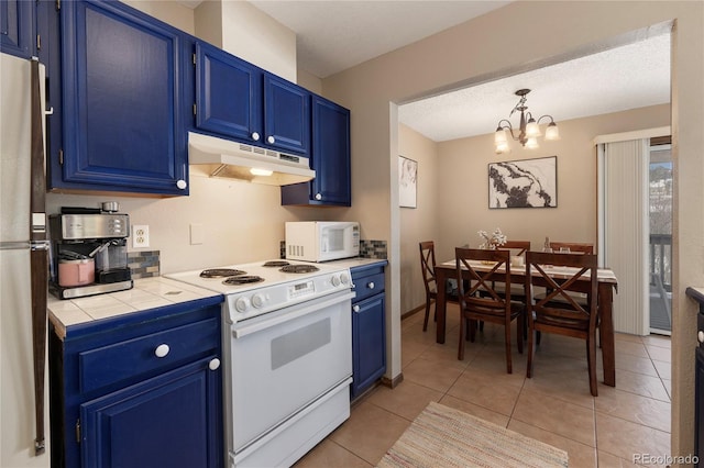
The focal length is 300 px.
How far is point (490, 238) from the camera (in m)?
3.340
